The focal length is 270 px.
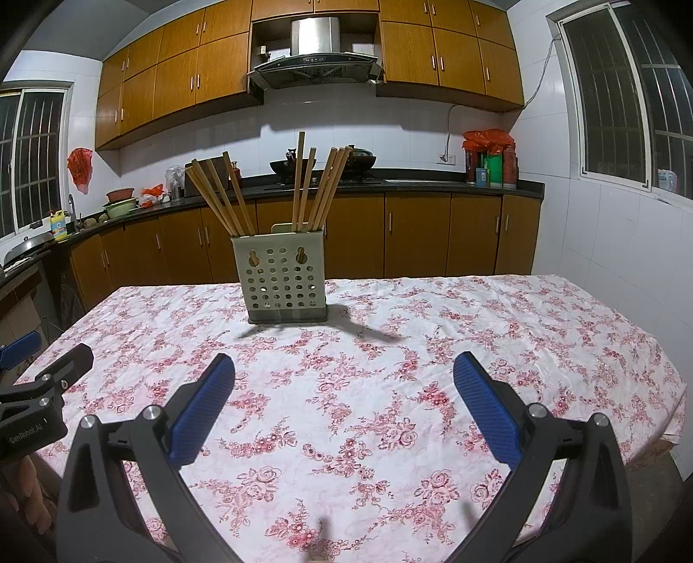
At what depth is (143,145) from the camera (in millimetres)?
1731

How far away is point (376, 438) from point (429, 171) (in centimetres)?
210.1

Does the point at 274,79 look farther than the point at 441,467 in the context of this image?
Yes

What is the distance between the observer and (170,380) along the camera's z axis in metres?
0.274

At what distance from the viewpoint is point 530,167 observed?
1512 mm

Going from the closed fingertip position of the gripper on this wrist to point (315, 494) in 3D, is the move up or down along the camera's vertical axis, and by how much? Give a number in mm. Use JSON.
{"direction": "down", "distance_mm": 134}

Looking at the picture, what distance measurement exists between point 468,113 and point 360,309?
2185 mm

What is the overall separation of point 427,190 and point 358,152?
49.5cm

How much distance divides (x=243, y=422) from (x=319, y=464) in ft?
0.301

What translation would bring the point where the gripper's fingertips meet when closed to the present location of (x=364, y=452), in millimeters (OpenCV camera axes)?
(17, 115, 73)

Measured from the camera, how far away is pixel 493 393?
0.262ft

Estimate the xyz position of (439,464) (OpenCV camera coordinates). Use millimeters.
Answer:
(83, 159, 183)

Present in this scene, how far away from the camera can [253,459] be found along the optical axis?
0.627ft

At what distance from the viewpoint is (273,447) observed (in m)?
0.206

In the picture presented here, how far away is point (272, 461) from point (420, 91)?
2.125 m

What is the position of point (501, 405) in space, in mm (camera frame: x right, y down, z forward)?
(53, 42, 72)

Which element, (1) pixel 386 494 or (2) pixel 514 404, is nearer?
(2) pixel 514 404

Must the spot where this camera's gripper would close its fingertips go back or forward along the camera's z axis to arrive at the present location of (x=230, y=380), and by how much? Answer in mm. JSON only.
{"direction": "back", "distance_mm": 23}

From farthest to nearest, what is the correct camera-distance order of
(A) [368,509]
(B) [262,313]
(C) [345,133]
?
1. (C) [345,133]
2. (B) [262,313]
3. (A) [368,509]

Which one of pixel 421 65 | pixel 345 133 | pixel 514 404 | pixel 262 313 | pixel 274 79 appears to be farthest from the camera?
pixel 345 133

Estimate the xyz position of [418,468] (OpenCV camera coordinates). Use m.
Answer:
(0.063, 0.160, 0.182)

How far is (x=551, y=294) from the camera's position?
18.39 inches

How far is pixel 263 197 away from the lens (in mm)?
1458

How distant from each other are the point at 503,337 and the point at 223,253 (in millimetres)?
1622

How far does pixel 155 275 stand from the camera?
1.623 metres

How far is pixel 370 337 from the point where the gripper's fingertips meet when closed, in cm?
24.8

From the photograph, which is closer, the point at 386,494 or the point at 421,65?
the point at 386,494
